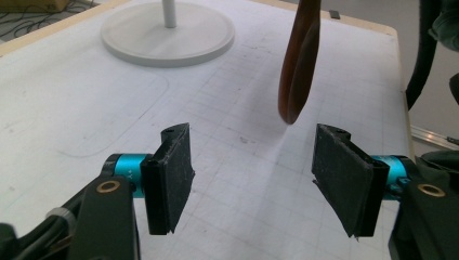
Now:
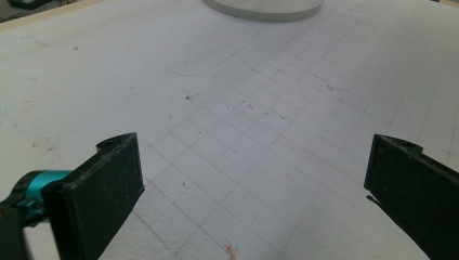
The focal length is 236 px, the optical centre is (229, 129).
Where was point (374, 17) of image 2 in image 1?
[284, 46]
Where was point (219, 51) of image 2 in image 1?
[124, 115]
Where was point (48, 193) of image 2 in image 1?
on the gripper
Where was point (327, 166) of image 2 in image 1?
[241, 244]
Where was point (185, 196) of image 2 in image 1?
out of view
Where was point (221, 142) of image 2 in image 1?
hidden
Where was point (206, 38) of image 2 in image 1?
[109, 100]
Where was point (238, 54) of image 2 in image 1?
[146, 116]
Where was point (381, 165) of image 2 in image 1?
on the gripper
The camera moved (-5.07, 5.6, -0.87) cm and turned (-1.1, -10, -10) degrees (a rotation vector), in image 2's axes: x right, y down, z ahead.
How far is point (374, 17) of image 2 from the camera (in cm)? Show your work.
Match in image 1: (284, 46)
Lens distortion: small
Corrected for the turn = (284, 46) rotated by (1.1, 10, 10) degrees = (346, 51)
Shift in y = 51 - 17 = 34 px
Pixels from centre = 51 - 129 = -78 px
Depth = (focal length * move down - pixels from centre * move ahead) / shift = (236 * 5.6 - (-78) * (-0.87)) / 34 = (1321.6 - 67.86) / 34 = 1253.74 / 34 = 36.9 cm
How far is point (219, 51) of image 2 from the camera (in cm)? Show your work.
Match in image 1: (124, 115)
Lens distortion: small
Corrected for the turn = (124, 115) rotated by (1.1, 10, 10) degrees = (174, 98)
Shift in y = 98 - 51 = 47 px
Pixels from centre = 98 - 129 = -31 px
Depth = (focal length * move down - pixels from centre * move ahead) / shift = (236 * 5.6 - (-31) * (-0.87)) / 47 = (1321.6 - 26.97) / 47 = 1294.63 / 47 = 27.5 cm
